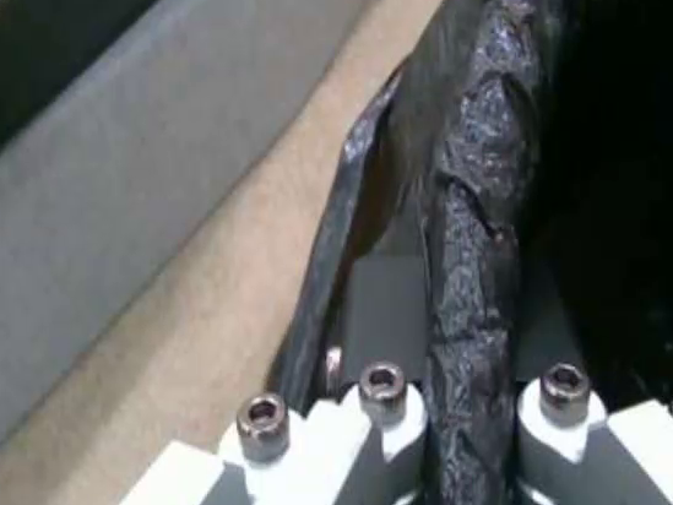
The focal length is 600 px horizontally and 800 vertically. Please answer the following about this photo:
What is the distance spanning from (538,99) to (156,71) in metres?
0.532

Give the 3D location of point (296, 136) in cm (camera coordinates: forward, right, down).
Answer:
(74.8, -4.9, -10.8)

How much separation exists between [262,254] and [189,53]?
0.169m

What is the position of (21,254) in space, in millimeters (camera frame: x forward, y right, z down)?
(522, -261, 1)

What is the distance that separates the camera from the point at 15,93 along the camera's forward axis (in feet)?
1.567

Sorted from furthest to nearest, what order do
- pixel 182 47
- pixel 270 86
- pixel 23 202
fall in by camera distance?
1. pixel 270 86
2. pixel 182 47
3. pixel 23 202

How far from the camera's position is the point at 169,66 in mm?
598

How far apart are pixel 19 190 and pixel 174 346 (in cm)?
16.9

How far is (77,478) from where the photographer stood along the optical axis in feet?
1.725

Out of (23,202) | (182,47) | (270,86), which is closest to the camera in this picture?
(23,202)

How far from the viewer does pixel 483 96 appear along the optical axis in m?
0.108

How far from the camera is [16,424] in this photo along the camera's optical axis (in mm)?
565

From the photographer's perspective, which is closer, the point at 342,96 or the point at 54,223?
the point at 54,223

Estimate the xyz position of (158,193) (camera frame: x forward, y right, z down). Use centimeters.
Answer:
(62.1, -17.8, -4.5)

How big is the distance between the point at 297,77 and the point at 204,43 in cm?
16.0

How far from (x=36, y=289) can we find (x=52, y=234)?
3.9 cm

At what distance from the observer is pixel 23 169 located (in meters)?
0.503

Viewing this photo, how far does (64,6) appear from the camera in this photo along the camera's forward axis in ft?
1.627

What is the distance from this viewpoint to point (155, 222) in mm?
625

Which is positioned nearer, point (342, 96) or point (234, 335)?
point (234, 335)

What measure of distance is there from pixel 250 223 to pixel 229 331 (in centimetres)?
11.6

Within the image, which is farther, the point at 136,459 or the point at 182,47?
the point at 182,47

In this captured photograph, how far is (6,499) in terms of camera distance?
530 millimetres
